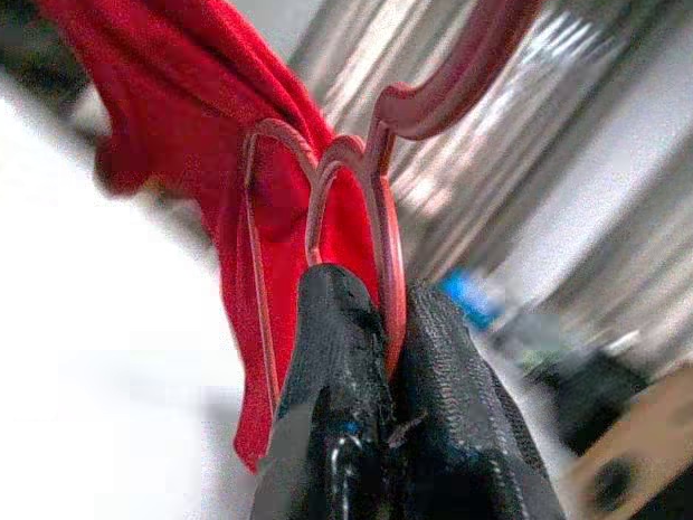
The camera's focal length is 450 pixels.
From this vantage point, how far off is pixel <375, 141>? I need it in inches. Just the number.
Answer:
3.2
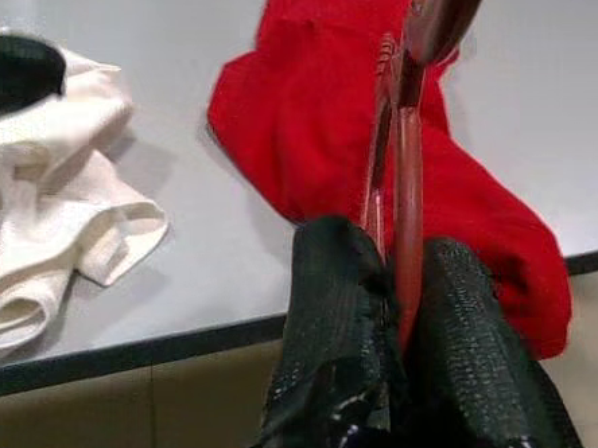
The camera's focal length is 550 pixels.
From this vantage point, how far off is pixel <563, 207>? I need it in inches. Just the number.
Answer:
12.1
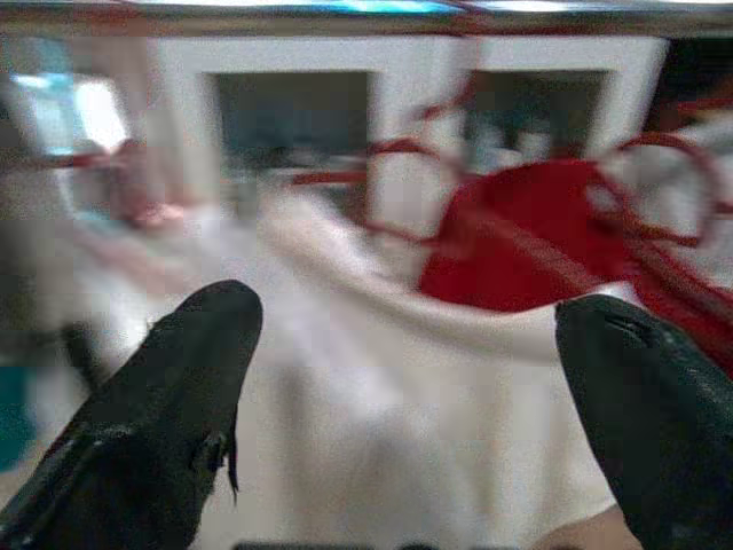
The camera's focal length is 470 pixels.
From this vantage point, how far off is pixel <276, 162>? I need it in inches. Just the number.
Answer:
35.3
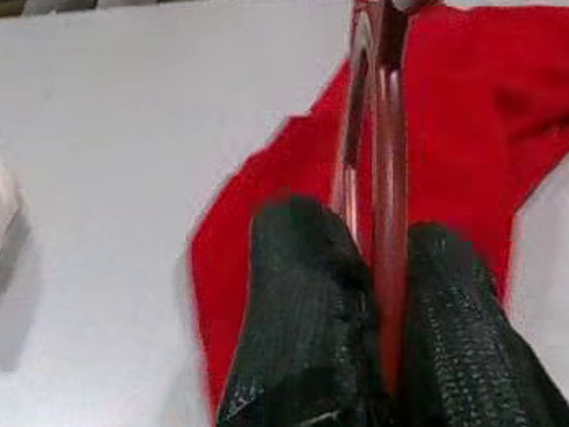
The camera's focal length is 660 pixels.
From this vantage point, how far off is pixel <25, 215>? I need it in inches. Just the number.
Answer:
16.2
